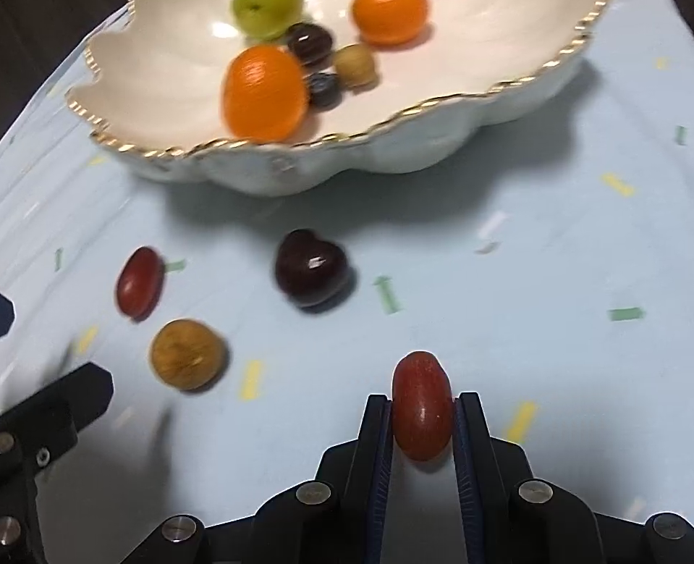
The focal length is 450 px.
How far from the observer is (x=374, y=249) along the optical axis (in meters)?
0.178

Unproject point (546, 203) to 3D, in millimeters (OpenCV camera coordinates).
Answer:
(81, -33, 170)

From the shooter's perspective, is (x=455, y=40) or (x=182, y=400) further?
(x=455, y=40)

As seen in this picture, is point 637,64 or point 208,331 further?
point 637,64

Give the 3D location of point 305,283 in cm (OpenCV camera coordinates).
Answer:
(-1.5, 0.0, 15.9)

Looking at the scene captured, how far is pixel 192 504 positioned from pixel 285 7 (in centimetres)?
26.4

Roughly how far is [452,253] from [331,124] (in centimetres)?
9.3

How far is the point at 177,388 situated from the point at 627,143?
22.3 cm

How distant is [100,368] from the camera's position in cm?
12.4

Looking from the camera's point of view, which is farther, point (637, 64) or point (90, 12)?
point (90, 12)

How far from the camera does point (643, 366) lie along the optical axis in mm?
129

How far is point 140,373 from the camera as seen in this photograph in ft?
0.571

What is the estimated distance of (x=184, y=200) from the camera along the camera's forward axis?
8.52 inches

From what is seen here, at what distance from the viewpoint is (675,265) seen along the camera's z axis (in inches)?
5.57

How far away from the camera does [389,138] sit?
5.06 inches

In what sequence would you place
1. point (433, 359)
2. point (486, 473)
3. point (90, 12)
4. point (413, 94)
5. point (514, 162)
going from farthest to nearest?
point (90, 12) > point (413, 94) > point (514, 162) > point (433, 359) > point (486, 473)

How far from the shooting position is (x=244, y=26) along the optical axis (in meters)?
0.246

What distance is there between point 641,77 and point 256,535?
0.269 metres

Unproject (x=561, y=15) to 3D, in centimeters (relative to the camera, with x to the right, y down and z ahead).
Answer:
(9.8, -13.2, 17.1)

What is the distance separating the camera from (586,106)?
0.190 metres

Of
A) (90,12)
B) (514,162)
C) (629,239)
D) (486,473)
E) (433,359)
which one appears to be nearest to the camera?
(486,473)

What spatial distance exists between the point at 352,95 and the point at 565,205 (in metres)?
0.122

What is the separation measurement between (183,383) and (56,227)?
15.8cm
